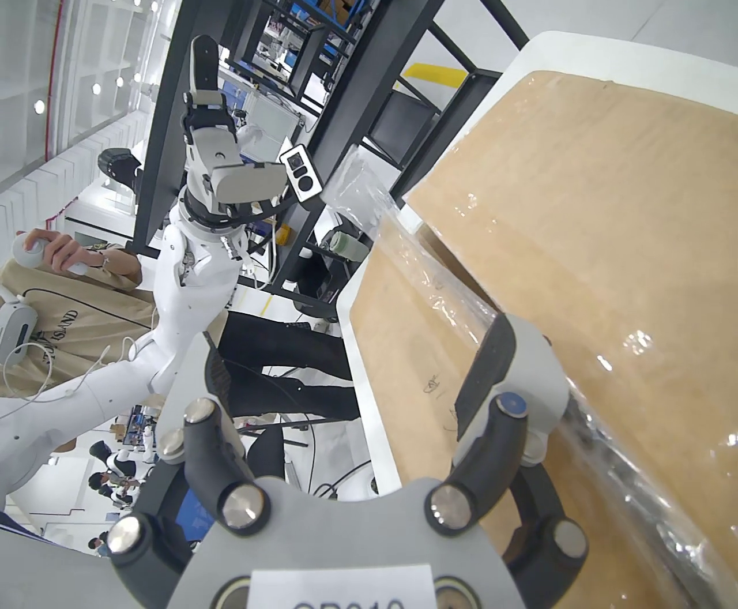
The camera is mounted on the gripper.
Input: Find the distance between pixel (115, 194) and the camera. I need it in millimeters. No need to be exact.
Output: about 4140 mm
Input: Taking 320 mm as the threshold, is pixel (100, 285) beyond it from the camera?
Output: yep
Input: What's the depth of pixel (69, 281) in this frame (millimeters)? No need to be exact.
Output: about 737 mm
